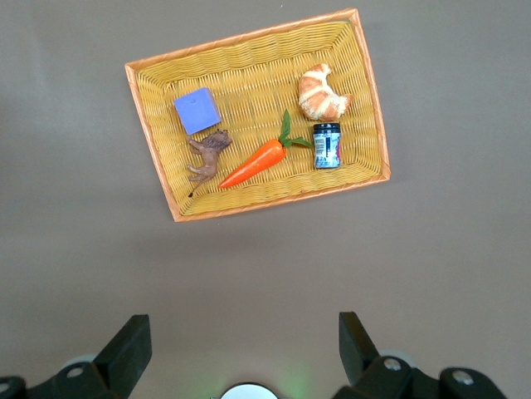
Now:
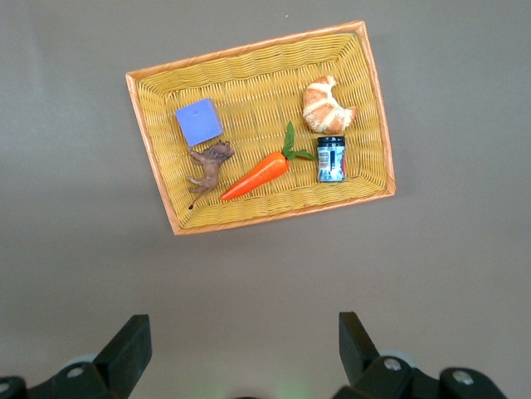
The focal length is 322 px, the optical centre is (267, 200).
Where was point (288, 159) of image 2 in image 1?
[285, 146]
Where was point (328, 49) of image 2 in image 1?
[322, 37]
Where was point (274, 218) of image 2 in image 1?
[271, 204]
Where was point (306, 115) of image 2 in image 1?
[302, 102]
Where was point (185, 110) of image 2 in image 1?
[183, 99]
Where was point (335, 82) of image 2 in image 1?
[330, 70]
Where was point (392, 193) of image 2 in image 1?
[386, 178]
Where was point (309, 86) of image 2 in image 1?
[304, 75]
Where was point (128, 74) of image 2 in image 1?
[127, 65]
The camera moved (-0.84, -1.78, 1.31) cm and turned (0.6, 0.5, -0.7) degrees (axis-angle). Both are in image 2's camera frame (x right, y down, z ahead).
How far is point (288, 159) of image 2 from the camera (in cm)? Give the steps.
Same point in image 1: (285, 146)
Lens distortion: small
Corrected for the turn = (285, 146) rotated by (-0.6, -0.5, 0.7) degrees = (283, 150)
Shift in y = 150 − 159 = -9 px, too small to triangulate
Depth by eye ≈ 57.1 cm
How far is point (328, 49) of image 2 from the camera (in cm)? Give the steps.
Same point in image 1: (322, 37)
Lens distortion: small
Corrected for the turn = (322, 37) rotated by (-0.6, -0.5, 0.7) degrees = (321, 42)
Shift in x = 321 − 328 = -7 px, too small to triangulate
Depth by eye ≈ 52.3 cm
